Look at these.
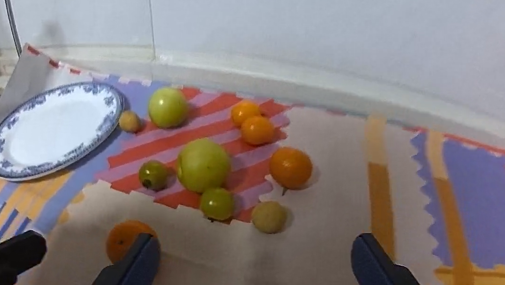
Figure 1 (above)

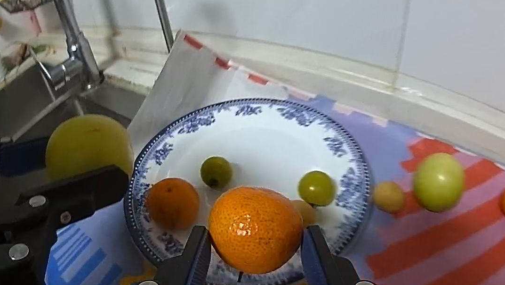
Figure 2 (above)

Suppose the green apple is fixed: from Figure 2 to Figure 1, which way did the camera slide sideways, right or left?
Right

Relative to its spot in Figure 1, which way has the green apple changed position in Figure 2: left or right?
Right

